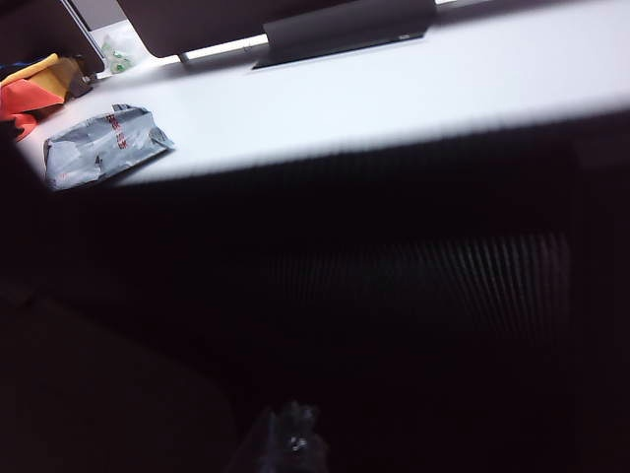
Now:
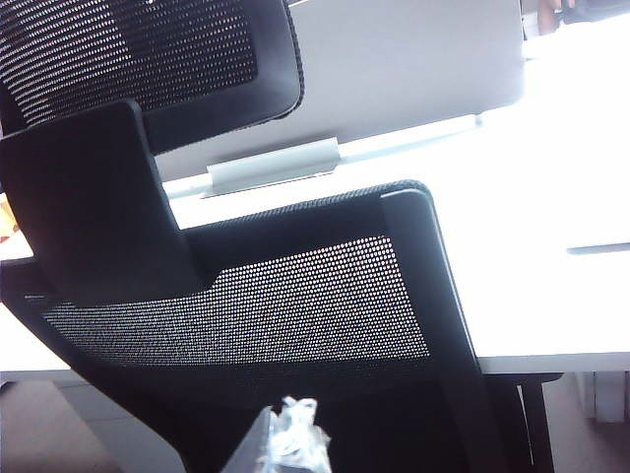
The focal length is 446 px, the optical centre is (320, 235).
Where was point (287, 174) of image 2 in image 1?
[362, 37]
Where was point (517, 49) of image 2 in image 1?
out of view
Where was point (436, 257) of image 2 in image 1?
out of view
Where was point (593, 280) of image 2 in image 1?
out of view
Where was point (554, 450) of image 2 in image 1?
out of view
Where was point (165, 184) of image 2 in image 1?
[217, 48]
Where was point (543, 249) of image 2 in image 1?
out of view
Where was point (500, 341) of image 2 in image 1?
out of view
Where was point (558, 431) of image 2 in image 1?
out of view
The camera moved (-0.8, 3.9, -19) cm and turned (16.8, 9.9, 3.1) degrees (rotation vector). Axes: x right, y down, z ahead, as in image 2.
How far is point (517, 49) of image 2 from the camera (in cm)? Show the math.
In image 1: out of view, so can't triangulate
Depth by eye ≈ 91.5 cm
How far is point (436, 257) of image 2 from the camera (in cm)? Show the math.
In image 1: out of view, so can't triangulate
Depth by eye ≈ 32.7 cm
